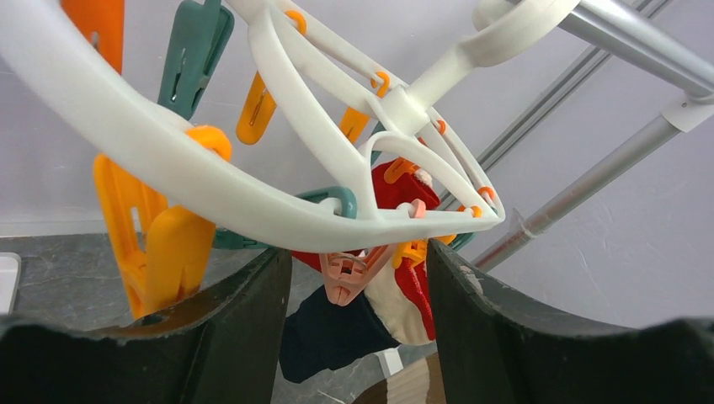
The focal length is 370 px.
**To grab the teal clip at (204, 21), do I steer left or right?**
Left.

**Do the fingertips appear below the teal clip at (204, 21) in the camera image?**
Yes.

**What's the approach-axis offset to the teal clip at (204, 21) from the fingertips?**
79 mm.

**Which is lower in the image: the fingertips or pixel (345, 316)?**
Pixel (345, 316).

